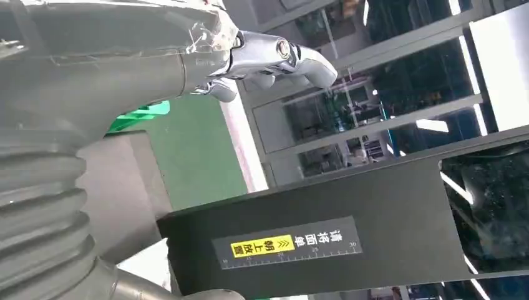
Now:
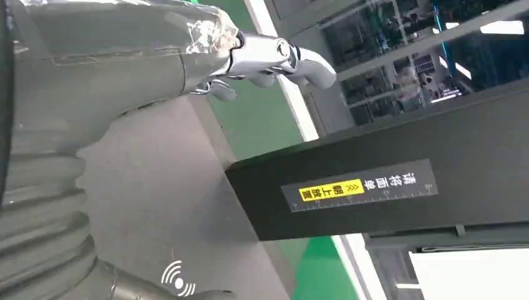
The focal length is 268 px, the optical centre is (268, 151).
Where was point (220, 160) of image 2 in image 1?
[153, 209]
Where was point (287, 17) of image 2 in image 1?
[254, 91]
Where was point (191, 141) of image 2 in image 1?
[124, 183]
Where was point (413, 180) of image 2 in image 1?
[340, 237]
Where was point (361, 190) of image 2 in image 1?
[291, 247]
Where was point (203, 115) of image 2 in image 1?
[143, 160]
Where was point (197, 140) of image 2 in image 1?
[131, 183]
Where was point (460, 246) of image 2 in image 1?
out of view
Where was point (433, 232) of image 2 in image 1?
out of view
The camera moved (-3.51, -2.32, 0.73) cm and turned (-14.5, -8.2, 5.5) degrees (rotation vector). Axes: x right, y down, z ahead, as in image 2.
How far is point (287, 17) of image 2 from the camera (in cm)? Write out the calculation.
Match in image 1: (254, 91)
Lens distortion: small
Without the rotation = (254, 91) rotated by (14.5, 8.2, -5.5) degrees = (283, 14)
Parallax in x = 283 − 287 = -4 px, too small to triangulate
Estimated depth ≈ 237.5 cm
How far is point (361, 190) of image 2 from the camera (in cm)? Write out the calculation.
Match in image 1: (291, 247)
Lens distortion: small
Without the rotation = (291, 247) rotated by (14.5, 8.2, -5.5) degrees = (334, 172)
Parallax in x = 334 − 361 = -27 px
Pixels from centre = 334 − 268 = 66 px
Depth = (focal length × move right − pixels from centre × move ahead) / parallax = (268 × (-3.51) − 66 × 0.73) / (-27) = (-940.68 − 48.18) / (-27) = -988.86 / (-27) = 36.6 cm
